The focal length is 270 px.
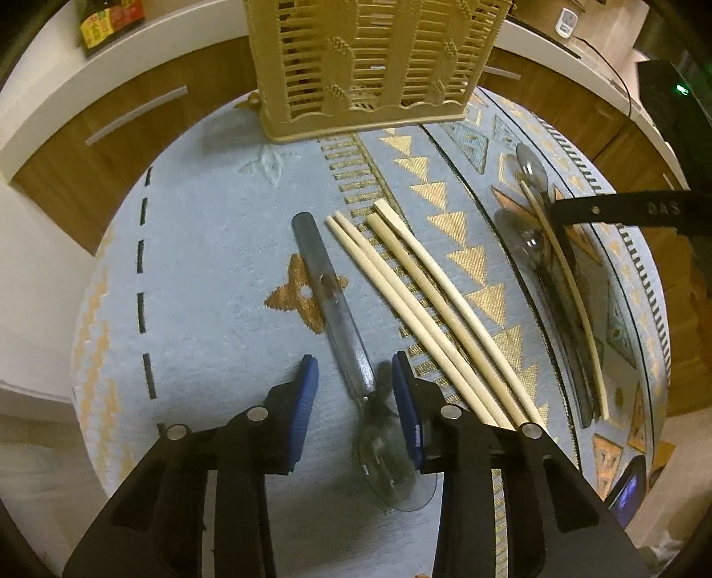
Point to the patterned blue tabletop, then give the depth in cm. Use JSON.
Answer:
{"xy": [200, 267], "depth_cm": 14.2}

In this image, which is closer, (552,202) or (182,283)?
(182,283)

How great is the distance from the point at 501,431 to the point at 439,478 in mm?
65

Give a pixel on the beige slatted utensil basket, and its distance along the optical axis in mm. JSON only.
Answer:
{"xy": [374, 62], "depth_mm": 133}

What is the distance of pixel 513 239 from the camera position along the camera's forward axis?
0.540 feet

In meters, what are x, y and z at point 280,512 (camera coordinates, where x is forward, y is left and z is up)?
(0.102, 0.038, -0.110)

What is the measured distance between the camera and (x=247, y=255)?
0.147 metres

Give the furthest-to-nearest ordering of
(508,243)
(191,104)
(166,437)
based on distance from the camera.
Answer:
(191,104) → (508,243) → (166,437)

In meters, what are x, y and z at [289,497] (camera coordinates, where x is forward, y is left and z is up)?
(0.106, 0.033, -0.100)

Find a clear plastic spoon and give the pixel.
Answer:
[338, 320]

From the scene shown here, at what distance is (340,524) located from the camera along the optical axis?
0.335ft

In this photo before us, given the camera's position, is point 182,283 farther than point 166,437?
Yes

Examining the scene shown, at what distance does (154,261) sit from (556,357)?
266mm

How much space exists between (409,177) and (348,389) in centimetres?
14.1

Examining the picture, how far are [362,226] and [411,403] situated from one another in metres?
0.107

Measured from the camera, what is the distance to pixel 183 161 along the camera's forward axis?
17.1 centimetres

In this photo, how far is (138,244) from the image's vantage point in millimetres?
145

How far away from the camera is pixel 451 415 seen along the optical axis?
76 mm

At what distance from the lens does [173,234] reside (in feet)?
0.488

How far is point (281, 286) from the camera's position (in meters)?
0.142
